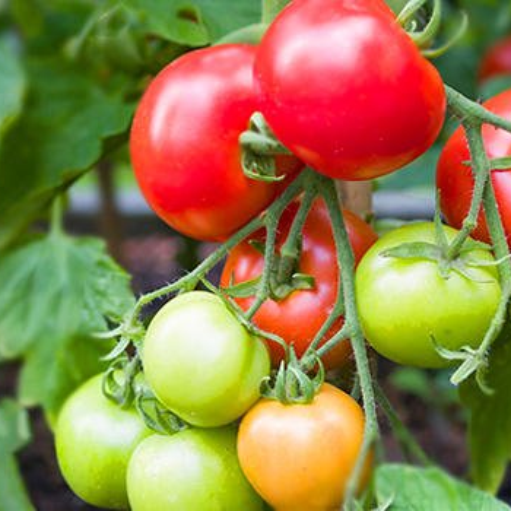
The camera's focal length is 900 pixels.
camera range to the green tomato near x=424, y=301: 0.309 m
direct distance the green calyx near x=260, y=151–the ripe red tomato near x=202, y=143: 0.021 m
the green calyx near x=260, y=151 depth value: 0.326 m
range to the ripe red tomato near x=202, y=143: 0.325 m
